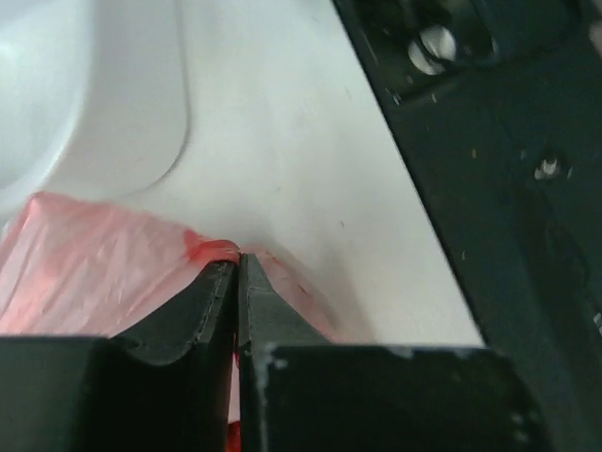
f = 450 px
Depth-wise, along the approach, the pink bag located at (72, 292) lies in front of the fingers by 0.9 cm.
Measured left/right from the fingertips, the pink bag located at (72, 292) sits 7.1 cm to the left.
